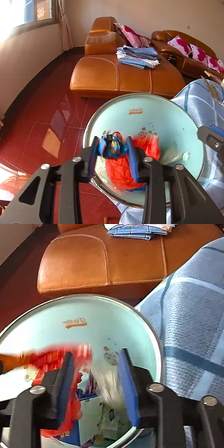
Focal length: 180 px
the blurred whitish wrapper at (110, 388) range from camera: 10.9 inches
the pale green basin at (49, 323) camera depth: 10.6 inches
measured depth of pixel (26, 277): 57.5 inches
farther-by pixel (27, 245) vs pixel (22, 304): 25.2 inches
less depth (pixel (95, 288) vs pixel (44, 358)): pixel (44, 358)
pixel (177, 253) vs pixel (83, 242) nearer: pixel (177, 253)
